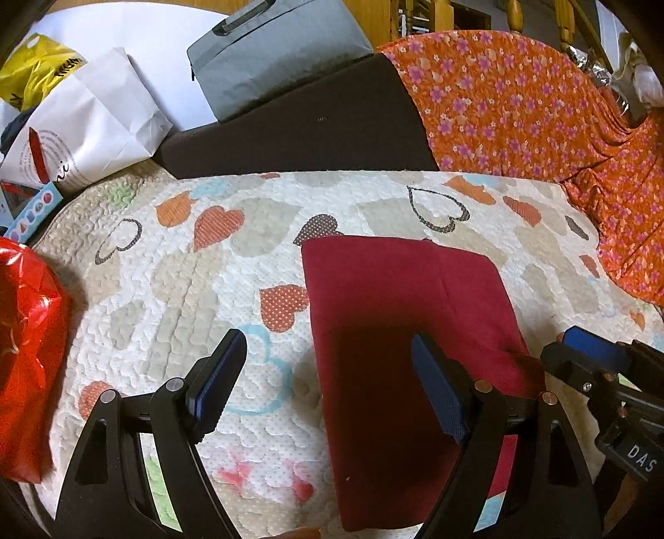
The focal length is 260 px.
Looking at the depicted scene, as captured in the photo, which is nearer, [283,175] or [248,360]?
[248,360]

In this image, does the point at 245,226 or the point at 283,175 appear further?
the point at 283,175

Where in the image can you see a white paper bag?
(83, 137)

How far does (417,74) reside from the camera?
1.171 feet

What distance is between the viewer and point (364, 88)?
0.393 metres

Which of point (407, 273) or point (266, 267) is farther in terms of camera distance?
point (266, 267)

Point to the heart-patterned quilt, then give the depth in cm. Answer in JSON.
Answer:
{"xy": [208, 270], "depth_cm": 30.2}

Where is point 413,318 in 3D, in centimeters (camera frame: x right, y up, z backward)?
(7.2, -3.9, -20.6)

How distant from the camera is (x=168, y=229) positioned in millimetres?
358

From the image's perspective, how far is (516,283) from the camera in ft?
0.935

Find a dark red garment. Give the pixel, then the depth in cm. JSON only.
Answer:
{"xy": [394, 324], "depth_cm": 20.6}

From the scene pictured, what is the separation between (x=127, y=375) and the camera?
182 millimetres

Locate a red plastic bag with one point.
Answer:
(25, 353)

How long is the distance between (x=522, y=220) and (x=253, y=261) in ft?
1.550

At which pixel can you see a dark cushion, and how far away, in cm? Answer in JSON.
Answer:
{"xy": [299, 129], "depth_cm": 45.7}

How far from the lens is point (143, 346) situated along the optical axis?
0.209 m

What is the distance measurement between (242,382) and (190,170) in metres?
0.518

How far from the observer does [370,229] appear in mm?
361

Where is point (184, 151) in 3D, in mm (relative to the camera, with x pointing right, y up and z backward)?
(-338, 286, -483)

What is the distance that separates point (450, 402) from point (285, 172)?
1.648 ft

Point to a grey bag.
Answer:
[270,50]

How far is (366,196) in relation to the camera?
418 mm

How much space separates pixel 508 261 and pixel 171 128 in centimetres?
80.6
